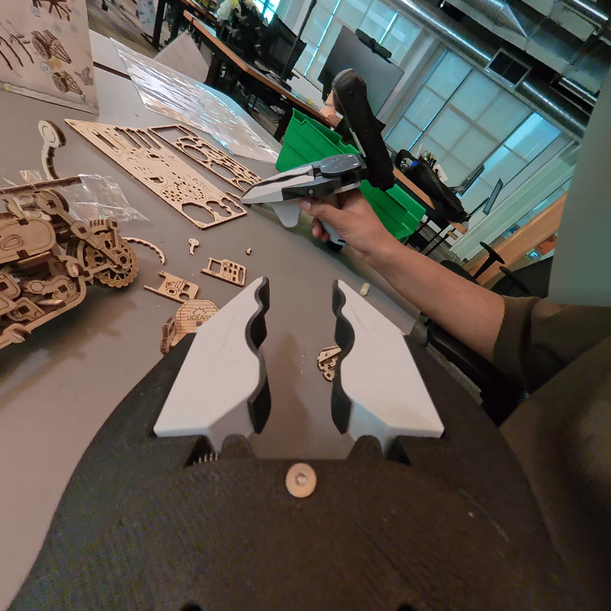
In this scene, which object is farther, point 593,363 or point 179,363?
point 593,363

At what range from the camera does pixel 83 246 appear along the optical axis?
14.1 cm

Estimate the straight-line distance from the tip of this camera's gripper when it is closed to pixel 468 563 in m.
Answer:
0.128

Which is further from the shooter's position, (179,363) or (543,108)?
(543,108)

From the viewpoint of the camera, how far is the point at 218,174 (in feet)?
1.156

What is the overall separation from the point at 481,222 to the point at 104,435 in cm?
619.2

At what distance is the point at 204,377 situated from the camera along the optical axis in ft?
0.250

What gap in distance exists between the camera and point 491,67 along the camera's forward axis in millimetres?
4368

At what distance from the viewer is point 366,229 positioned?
12.86 inches

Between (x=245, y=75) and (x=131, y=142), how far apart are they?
2328mm

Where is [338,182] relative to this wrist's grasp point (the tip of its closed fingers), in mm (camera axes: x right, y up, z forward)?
(38, 127, 141)

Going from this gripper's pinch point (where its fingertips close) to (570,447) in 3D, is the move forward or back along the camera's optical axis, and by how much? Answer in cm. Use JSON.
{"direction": "forward", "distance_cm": 3.6}

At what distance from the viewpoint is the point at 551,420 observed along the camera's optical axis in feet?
0.715

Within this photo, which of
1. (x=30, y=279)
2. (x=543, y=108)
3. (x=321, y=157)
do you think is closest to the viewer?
(x=30, y=279)

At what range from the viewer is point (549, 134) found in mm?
4794

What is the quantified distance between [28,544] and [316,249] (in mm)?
346

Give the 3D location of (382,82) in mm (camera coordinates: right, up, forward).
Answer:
(1473, 4283, 4932)

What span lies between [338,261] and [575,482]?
0.315 meters

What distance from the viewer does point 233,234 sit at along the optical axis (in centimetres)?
28.2

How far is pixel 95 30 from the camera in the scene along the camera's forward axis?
103.79 inches

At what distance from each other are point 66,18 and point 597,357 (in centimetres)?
58.2

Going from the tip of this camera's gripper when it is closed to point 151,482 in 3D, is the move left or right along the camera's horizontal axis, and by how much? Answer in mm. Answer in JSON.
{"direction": "left", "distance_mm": 32}

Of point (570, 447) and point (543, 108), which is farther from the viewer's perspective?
point (543, 108)

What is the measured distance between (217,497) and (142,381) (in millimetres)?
44

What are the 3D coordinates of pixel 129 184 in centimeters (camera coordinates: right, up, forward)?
(-16.5, 11.4, 24.0)

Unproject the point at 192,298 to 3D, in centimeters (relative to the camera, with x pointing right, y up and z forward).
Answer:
(-8.5, 0.5, 19.1)

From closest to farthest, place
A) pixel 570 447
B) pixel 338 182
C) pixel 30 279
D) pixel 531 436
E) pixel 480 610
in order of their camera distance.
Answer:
pixel 480 610, pixel 30 279, pixel 570 447, pixel 531 436, pixel 338 182
